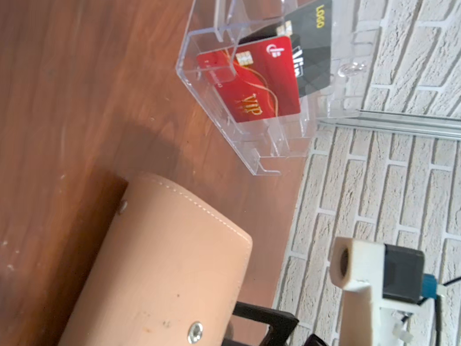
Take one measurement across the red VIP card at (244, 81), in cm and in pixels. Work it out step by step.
Real span: about 5.1 cm
Opposite edges: (215, 86), (295, 74)
Apparent span = sqrt((295 - 215)^2 + (86 - 74)^2) = 81 px
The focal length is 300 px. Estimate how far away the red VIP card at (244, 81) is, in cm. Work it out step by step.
Depth = focal length * real span / apparent span = 300 * 5.1 / 81 = 18.9 cm
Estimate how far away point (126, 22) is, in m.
0.128
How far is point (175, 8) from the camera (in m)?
0.156
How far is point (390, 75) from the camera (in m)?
0.649
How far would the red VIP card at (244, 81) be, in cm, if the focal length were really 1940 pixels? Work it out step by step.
Depth = focal length * real span / apparent span = 1940 * 5.1 / 81 = 122.1 cm
